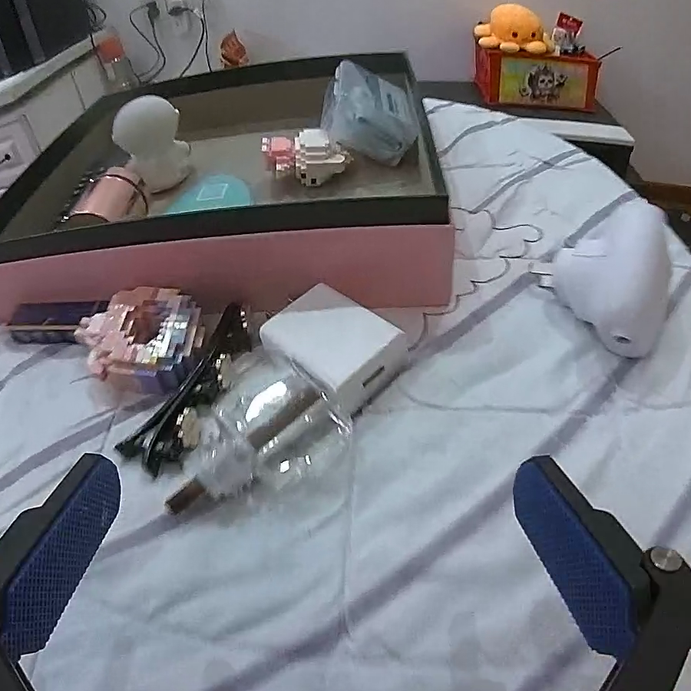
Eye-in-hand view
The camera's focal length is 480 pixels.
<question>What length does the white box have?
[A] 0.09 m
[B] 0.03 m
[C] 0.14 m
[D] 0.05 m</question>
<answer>[D] 0.05 m</answer>
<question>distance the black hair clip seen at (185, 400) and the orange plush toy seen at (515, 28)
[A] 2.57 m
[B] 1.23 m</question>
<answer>[B] 1.23 m</answer>
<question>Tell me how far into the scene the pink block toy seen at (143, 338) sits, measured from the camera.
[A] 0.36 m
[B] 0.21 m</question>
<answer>[B] 0.21 m</answer>
